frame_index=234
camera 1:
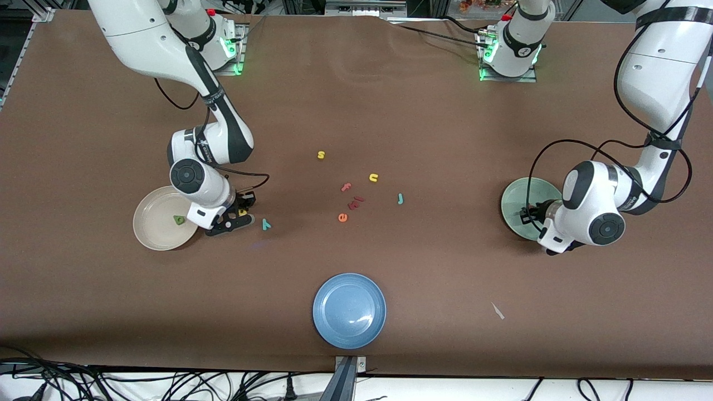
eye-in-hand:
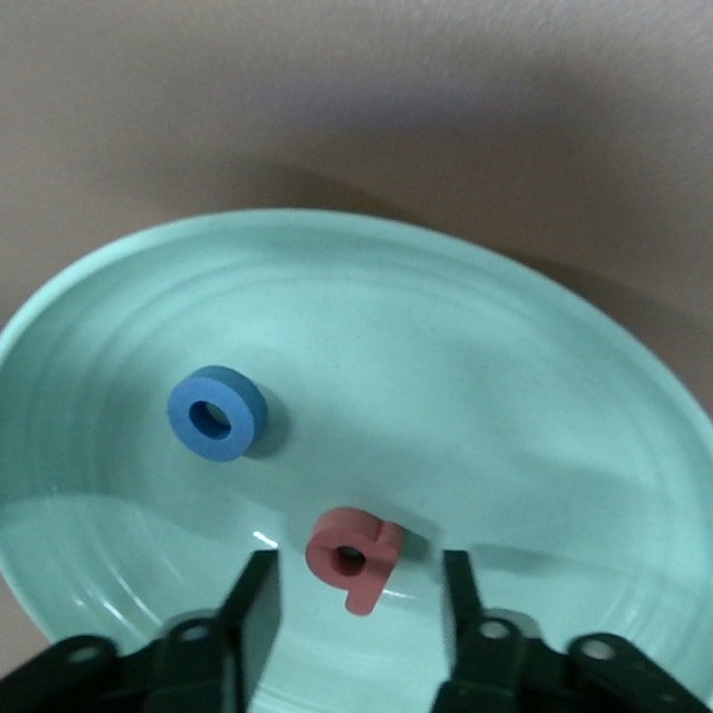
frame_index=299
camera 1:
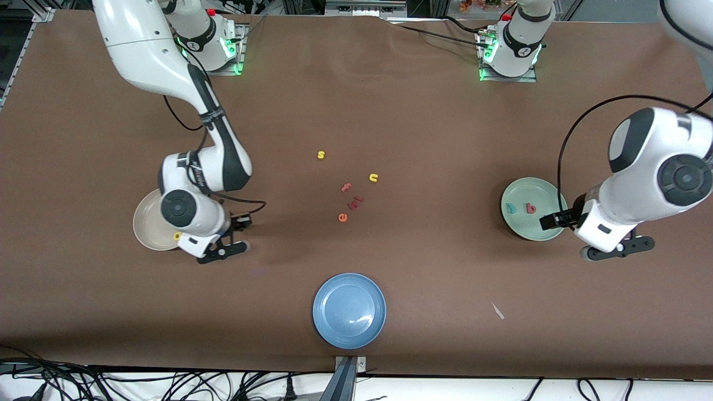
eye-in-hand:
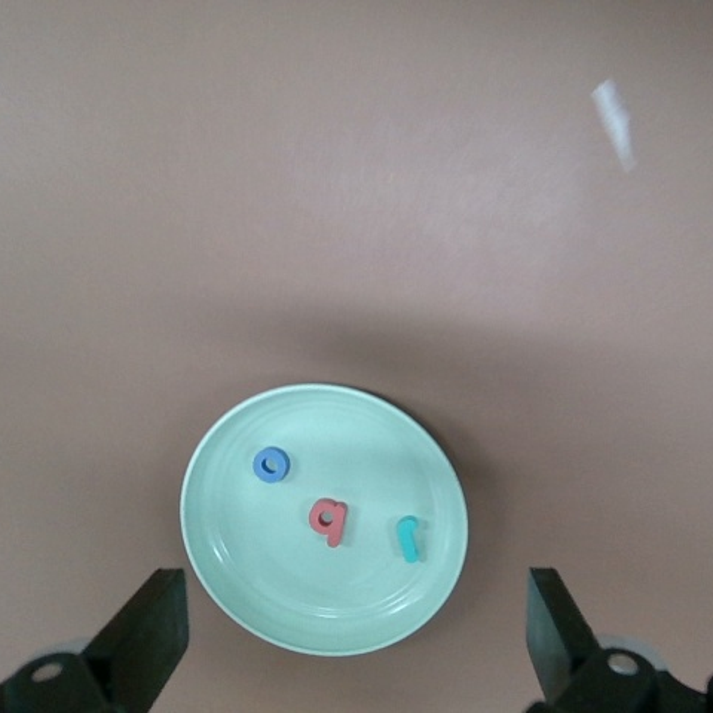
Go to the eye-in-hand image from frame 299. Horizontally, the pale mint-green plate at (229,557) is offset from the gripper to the left.
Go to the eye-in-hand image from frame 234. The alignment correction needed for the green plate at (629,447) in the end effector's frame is 2.5in to the right and 1.8in up.
